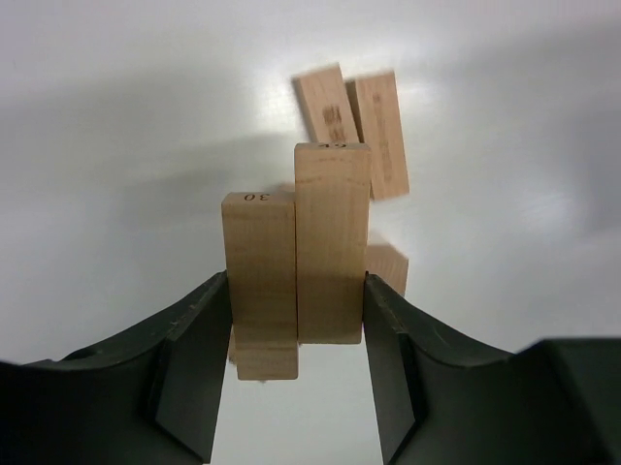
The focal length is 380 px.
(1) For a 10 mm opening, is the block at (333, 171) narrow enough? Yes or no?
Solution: No.
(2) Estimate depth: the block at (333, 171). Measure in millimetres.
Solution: Depth: 122 mm.
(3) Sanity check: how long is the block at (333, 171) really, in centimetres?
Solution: It's about 7.2 cm long.
